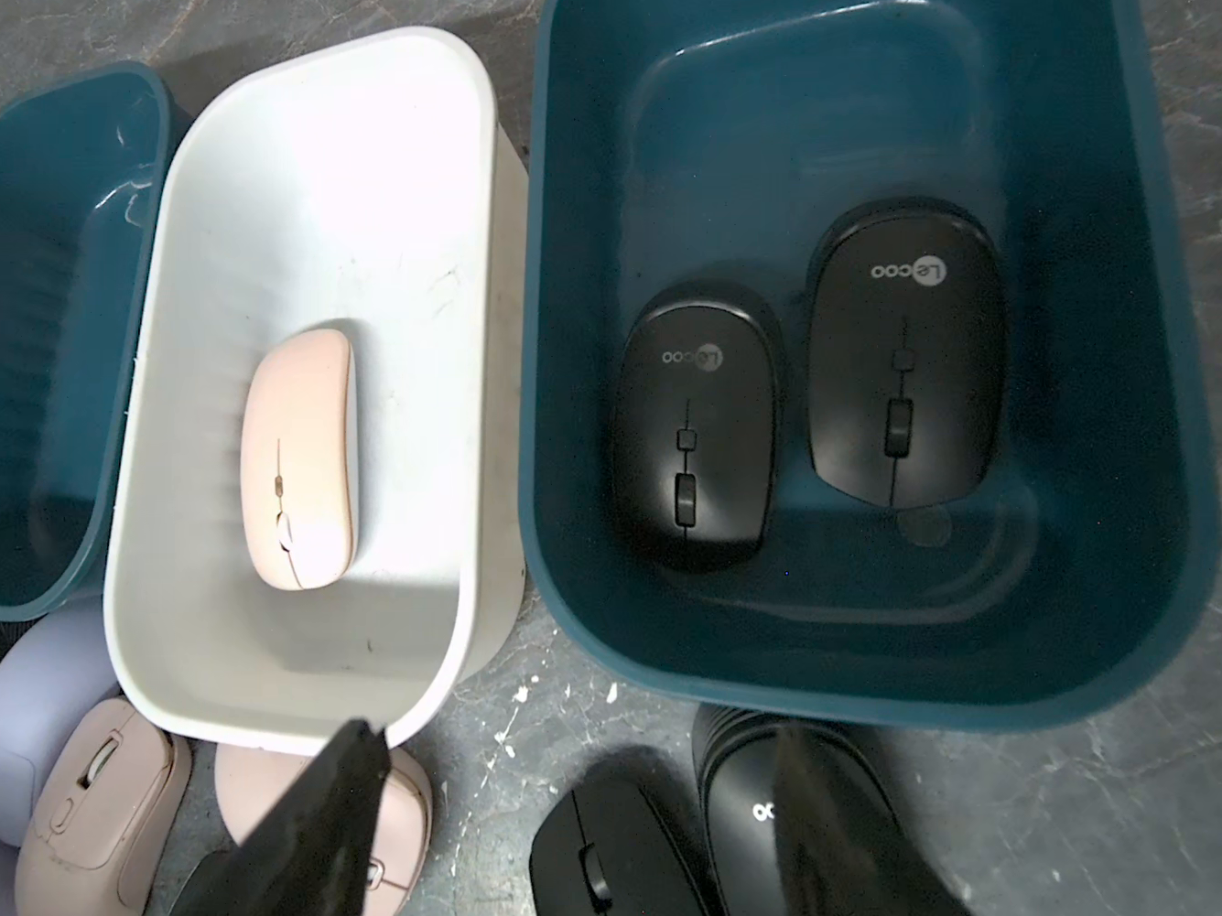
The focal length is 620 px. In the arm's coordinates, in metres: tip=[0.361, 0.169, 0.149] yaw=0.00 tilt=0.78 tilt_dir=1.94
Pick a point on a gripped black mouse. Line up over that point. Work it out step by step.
Gripped black mouse: pixel (611, 882)
Where the gripper would land: (677, 678)
Offset right in the picture ≈ -0.034 m
Offset up in the picture ≈ -0.067 m
Picture right, in the arm's axes = (cos(yaw), sin(yaw)) = (cos(0.00), sin(0.00)) = (1.000, 0.000)
Picture up, in the arm's axes = (-sin(yaw), cos(yaw)) = (0.000, 1.000)
Move = offset right × picture right + offset up × picture up = -0.034 × (1.000, 0.000) + (-0.067) × (0.000, 1.000) = (-0.034, -0.067) m
Goal = tip + move = (0.361, 0.169) + (-0.034, -0.067) = (0.327, 0.102) m
Length of the move = √((-0.034)² + (-0.067)²) = 0.075 m
Lined up to begin with (within 0.02 m)? 0.075 ≥ 0.02, so no
